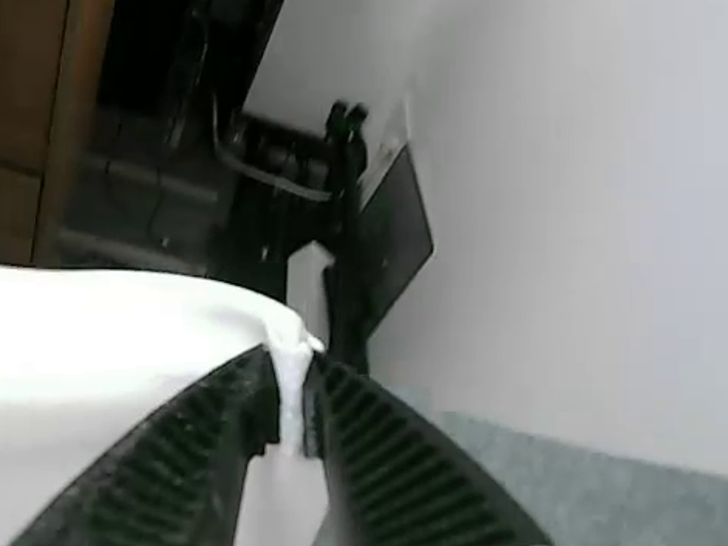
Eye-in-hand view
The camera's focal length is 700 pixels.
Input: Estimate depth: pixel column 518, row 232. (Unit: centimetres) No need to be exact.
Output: Estimated at 79 centimetres.
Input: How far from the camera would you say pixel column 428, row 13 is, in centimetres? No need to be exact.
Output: Somewhere near 107 centimetres.
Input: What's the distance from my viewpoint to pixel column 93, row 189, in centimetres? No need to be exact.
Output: Maybe 117 centimetres.
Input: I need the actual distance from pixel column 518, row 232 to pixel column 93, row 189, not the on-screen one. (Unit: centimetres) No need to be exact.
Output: About 74 centimetres apart.
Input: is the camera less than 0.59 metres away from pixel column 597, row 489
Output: yes
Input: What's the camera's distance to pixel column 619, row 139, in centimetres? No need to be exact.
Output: About 66 centimetres.
